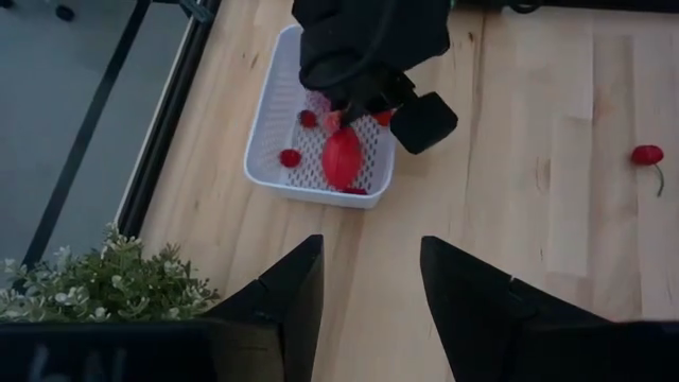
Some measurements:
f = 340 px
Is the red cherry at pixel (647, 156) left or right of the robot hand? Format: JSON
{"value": "right"}

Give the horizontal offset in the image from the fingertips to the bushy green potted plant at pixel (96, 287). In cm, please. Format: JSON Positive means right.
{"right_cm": -17.6}

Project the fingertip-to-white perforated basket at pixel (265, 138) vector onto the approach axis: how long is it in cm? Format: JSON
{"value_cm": 30.2}

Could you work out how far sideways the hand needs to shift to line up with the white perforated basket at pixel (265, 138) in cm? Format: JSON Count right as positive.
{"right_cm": -10.0}

